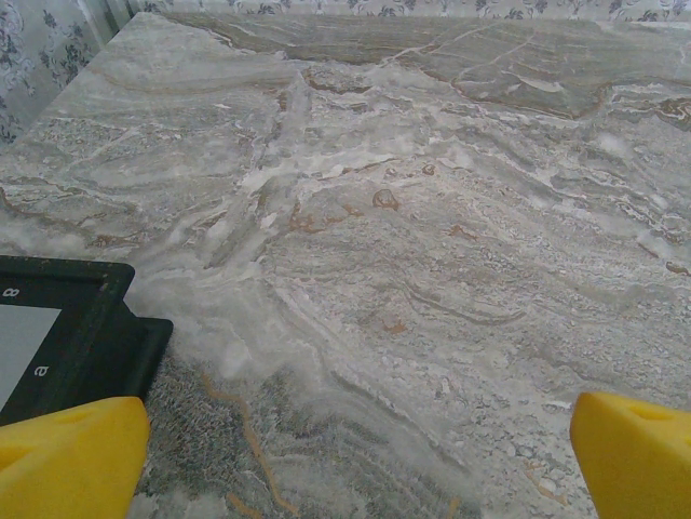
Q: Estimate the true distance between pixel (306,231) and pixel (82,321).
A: Pixel (306,231) and pixel (82,321) sit about 10.4 centimeters from each other.
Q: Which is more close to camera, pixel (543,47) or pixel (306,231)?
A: Comparing pixel (543,47) and pixel (306,231), the smaller distance from the camera belongs to pixel (306,231).
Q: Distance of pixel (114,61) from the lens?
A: Along the camera's viewing axis, pixel (114,61) is 32.5 centimeters out.
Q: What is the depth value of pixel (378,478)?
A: From the viewpoint of this photo, pixel (378,478) is 14.2 centimeters away.
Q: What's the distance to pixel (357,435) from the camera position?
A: The z-distance from the camera to pixel (357,435) is 15.1 centimeters.
